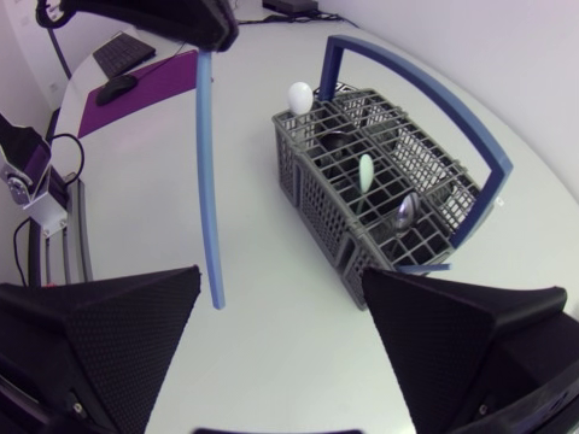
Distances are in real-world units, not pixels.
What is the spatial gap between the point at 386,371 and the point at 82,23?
2901 mm

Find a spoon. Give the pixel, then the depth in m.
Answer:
[404, 215], 0.195 m

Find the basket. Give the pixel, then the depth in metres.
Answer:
[325, 182], 0.236 metres

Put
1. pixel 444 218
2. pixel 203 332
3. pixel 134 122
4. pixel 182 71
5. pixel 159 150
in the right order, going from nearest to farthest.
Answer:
pixel 444 218 < pixel 203 332 < pixel 159 150 < pixel 134 122 < pixel 182 71

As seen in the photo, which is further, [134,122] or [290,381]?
[134,122]

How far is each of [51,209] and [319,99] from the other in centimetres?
40.6

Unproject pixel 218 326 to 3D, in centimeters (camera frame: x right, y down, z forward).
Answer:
(-7.9, 12.4, 28.6)

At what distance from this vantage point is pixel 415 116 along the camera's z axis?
1.580ft

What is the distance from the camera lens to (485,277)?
30.3 cm

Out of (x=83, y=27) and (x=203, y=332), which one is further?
(x=83, y=27)

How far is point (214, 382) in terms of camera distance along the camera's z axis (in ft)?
0.82

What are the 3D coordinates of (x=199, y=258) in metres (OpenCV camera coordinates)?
(-0.112, 0.053, 0.330)

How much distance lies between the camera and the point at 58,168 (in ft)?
1.40

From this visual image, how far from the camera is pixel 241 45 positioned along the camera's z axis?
2.179 feet

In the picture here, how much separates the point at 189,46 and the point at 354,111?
67.7cm

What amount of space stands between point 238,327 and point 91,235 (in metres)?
0.27

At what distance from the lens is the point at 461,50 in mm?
502

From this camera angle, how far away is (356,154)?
254 millimetres

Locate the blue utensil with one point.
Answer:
(208, 182)

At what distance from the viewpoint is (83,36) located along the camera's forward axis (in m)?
1.51

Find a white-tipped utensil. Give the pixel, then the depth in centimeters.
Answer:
[298,95], 27.0 centimeters
